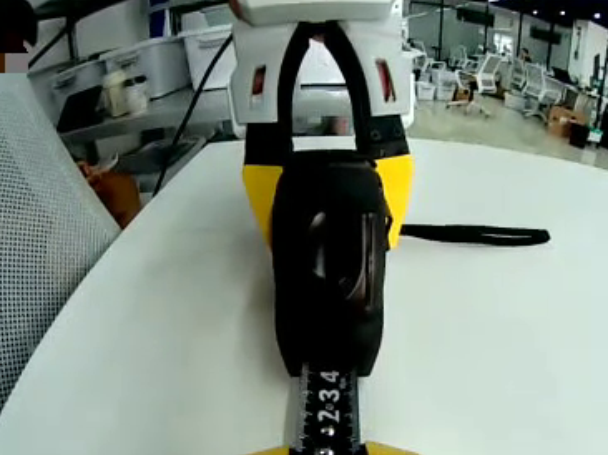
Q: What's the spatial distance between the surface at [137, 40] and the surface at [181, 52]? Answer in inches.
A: ~46.7 in
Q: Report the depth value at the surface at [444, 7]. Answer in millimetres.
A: The depth is 4684 mm.
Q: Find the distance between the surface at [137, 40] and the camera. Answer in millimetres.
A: Approximately 1961 mm.
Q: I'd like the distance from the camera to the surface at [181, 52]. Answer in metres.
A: It's 1.192 m away.
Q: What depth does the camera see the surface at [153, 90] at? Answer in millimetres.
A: Roughly 1155 mm from the viewpoint.
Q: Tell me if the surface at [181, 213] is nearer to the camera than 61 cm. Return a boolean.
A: true
